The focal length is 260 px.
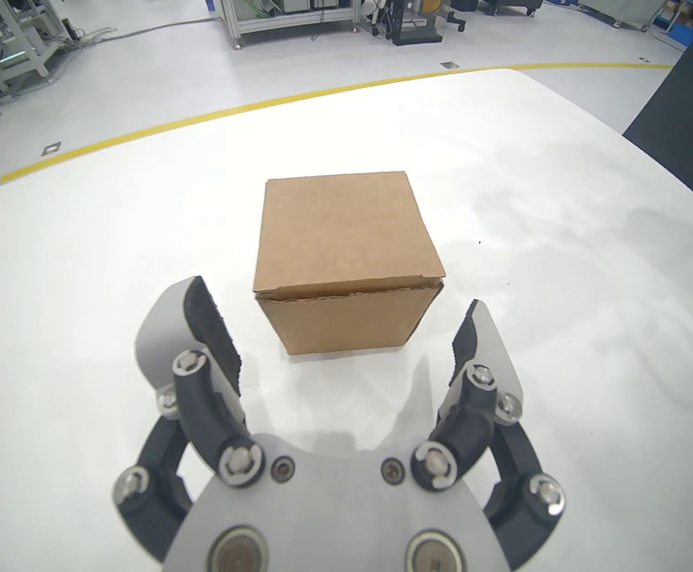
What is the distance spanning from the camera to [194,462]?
5.79 inches

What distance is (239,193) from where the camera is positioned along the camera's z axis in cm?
26.8

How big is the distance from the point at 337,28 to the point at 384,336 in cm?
340.8

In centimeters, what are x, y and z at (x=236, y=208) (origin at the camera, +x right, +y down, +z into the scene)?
(-10.1, -8.1, 25.7)

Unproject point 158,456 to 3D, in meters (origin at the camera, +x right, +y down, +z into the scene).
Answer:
(-0.049, 0.046, 0.067)

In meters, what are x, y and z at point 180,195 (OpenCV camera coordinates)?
(-0.168, -0.100, 0.269)

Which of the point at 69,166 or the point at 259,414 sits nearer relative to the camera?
the point at 259,414

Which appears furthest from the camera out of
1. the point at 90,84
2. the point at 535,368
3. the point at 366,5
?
the point at 366,5

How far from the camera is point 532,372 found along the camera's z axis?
0.170 metres

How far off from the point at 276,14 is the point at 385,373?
3170 millimetres

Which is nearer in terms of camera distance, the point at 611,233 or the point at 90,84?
the point at 611,233

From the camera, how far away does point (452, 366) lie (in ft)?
0.569

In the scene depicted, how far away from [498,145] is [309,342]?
32.6cm

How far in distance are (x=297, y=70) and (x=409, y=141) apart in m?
2.224

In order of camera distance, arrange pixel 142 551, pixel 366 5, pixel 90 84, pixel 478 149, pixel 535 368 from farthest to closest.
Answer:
pixel 366 5 → pixel 90 84 → pixel 478 149 → pixel 535 368 → pixel 142 551

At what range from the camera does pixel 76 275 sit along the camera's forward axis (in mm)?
218

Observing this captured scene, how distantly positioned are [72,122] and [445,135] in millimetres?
2637

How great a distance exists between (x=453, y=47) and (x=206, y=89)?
7.063 feet

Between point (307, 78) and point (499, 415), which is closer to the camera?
point (499, 415)

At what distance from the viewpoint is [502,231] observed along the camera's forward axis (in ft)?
0.766

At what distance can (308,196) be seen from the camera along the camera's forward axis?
0.140 metres

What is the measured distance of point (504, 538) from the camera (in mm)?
62

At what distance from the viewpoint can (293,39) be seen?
2237mm
